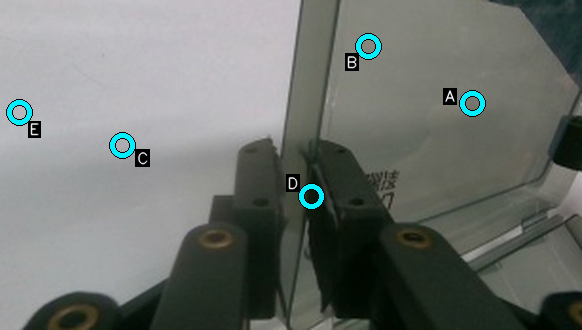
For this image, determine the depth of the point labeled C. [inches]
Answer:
5.8 inches
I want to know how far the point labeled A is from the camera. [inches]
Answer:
7.1 inches
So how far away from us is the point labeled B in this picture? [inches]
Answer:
4.9 inches
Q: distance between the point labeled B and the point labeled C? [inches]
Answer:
3.7 inches
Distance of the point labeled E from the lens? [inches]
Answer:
5.2 inches
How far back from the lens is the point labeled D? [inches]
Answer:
3.6 inches
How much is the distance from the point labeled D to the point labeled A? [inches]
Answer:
4.7 inches
